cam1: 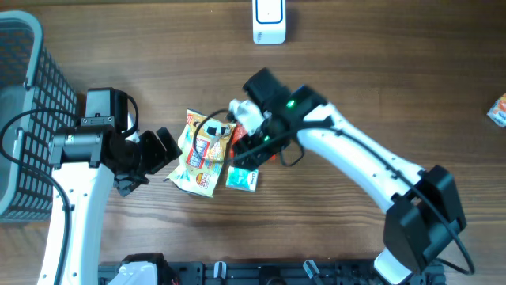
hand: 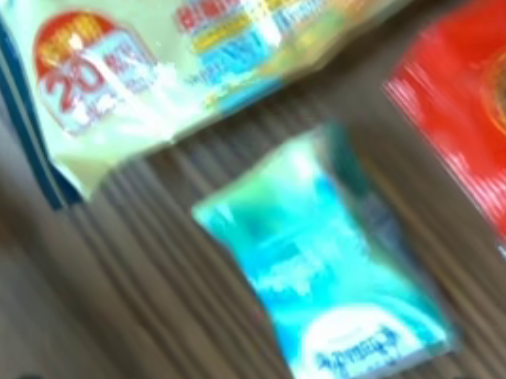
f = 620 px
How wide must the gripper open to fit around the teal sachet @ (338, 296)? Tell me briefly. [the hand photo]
The teal sachet @ (338, 296): about 0.050 m.
